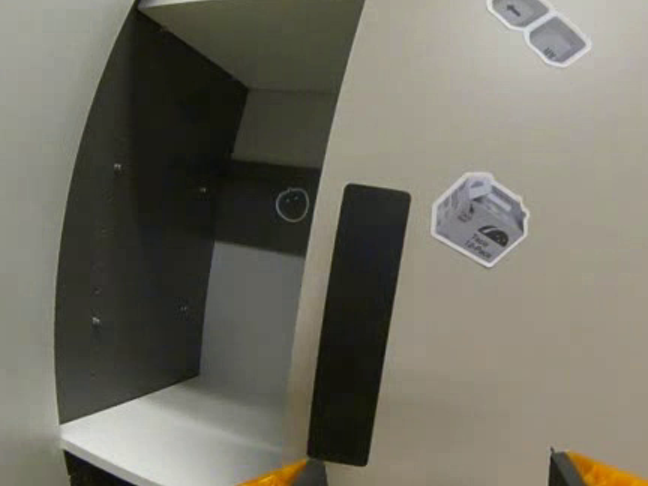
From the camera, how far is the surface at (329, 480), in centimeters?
24 cm
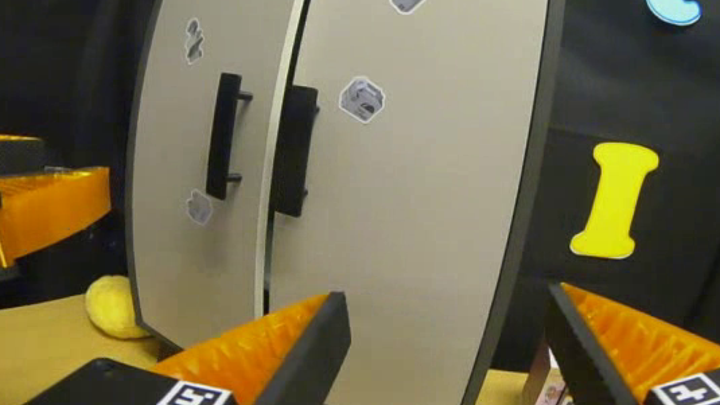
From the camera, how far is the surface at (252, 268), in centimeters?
50 cm
